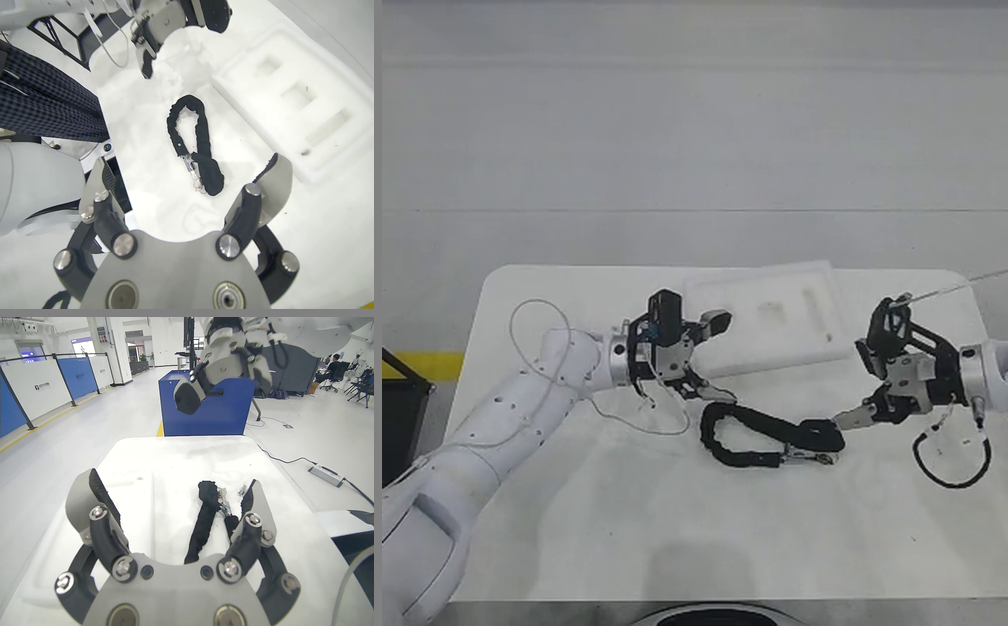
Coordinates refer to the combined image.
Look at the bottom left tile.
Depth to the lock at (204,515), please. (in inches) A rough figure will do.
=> 12 inches
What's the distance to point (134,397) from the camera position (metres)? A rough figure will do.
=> 3.82 metres
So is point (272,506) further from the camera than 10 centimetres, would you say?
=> Yes
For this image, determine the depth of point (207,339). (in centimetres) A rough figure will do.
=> 24 centimetres
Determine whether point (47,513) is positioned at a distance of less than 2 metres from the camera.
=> Yes
